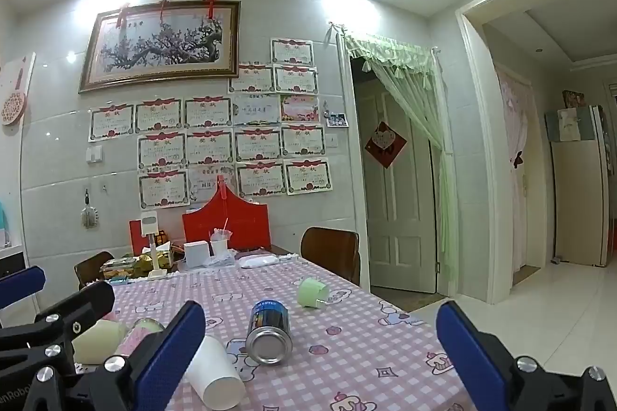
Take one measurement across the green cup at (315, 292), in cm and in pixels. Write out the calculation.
True size ≈ 6.4 cm
Endpoints: (298, 290), (328, 295)
Apparent size = sqrt((328 - 298)^2 + (295 - 290)^2) = 30 px
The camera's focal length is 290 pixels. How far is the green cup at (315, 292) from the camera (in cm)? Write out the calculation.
Distance from the camera = focal length * true size / apparent size = 290 * 6.4 / 30 = 61.9 cm
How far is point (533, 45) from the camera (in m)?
2.09
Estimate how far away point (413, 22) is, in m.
1.97
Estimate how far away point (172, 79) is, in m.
1.30
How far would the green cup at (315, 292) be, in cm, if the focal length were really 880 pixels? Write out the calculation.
Distance from the camera = focal length * true size / apparent size = 880 * 6.4 / 30 = 187.7 cm
